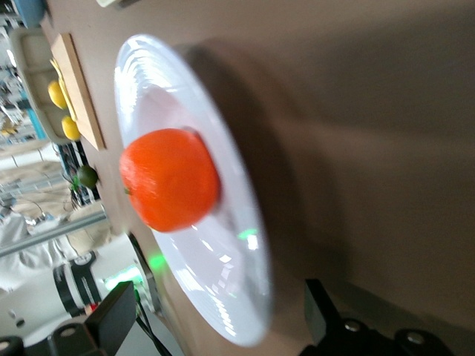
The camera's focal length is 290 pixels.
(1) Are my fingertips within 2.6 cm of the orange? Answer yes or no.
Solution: no
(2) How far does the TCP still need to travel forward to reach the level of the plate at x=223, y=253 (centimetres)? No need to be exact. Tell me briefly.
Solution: 6 cm from the fingertips.
